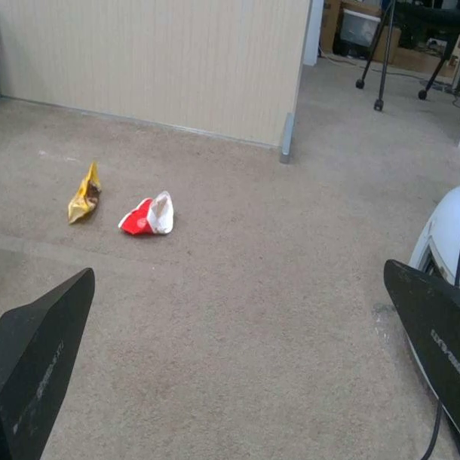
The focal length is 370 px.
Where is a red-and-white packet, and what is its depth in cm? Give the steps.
Location: (148, 216)
Edges: (128, 213), (173, 213)
Size in pixels = 173 - 128 = 45 px
Physical size: about 11.7 cm
Depth = focal length * physical size / size in pixels = 370 * 11.7 / 45 = 96.2 cm
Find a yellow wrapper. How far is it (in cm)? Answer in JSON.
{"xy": [84, 197], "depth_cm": 97.8}
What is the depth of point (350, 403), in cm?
62.2
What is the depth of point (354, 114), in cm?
206.7
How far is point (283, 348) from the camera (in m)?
0.704
